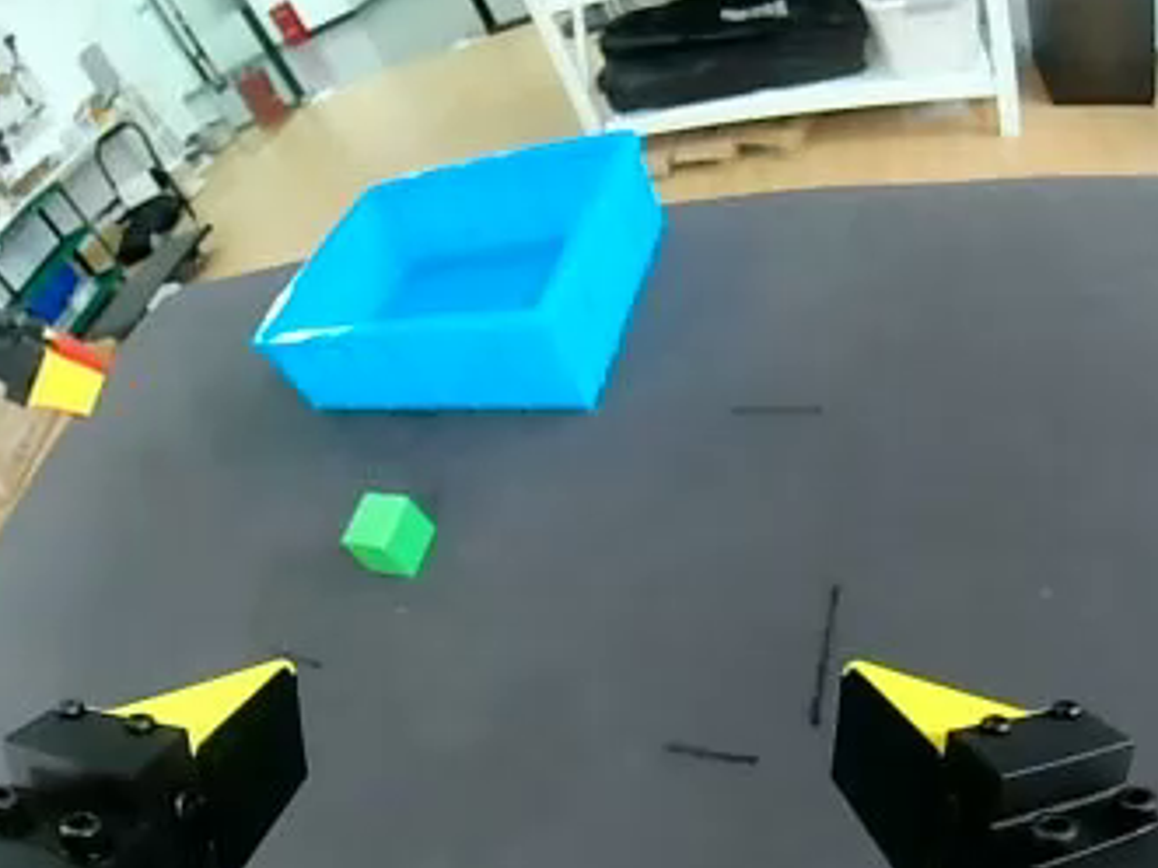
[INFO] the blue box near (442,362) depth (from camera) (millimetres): 394
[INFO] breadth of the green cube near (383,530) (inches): 1.8
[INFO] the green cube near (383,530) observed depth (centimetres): 35.3
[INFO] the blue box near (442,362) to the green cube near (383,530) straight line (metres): 0.098
